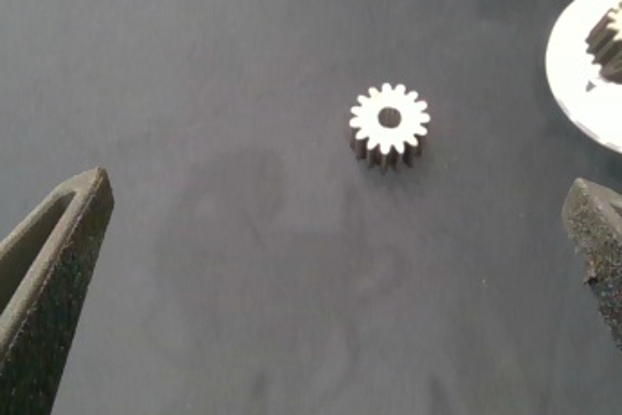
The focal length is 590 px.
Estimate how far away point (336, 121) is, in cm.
41.1
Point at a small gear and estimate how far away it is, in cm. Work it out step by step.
Pixel: (388, 114)
Endpoints: (382, 170), (394, 88)
Apparent size = sqrt((394 - 382)^2 + (170 - 88)^2) = 83 px
Physical size: about 5.5 cm
Depth = focal length * physical size / apparent size = 590 * 5.5 / 83 = 39.1 cm
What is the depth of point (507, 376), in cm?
34.8
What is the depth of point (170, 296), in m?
0.378
